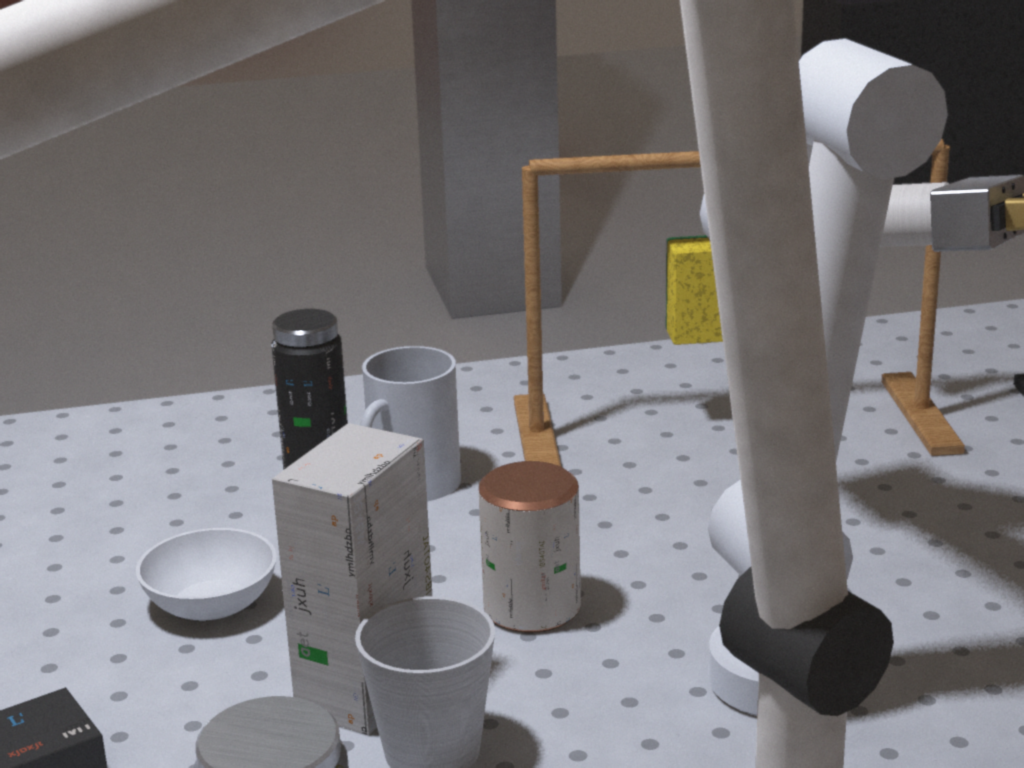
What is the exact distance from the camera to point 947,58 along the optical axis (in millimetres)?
4215

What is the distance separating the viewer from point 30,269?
4015 mm

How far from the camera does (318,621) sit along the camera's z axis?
1.136 m

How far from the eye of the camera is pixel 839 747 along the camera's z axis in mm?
968

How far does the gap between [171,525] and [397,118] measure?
3810mm

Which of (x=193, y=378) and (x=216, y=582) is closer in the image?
(x=216, y=582)

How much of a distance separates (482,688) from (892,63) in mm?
465

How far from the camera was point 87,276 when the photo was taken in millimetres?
3960

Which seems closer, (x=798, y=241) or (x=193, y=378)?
(x=798, y=241)

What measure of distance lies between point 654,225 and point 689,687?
3041mm

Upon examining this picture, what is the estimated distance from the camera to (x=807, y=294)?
82.9 cm

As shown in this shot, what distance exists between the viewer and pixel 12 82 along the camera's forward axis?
2.052 ft

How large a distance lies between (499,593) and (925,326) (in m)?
0.516

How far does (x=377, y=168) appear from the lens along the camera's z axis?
467.0 centimetres

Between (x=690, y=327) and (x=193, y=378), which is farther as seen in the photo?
(x=193, y=378)

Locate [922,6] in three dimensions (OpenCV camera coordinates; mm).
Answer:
(1000, -920, 4146)

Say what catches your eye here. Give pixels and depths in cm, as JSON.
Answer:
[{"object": "can", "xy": [530, 546], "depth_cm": 123.1}, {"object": "box", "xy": [348, 556], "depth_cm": 110.0}]

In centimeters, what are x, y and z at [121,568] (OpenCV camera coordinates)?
(-31.5, 14.9, 137.1)
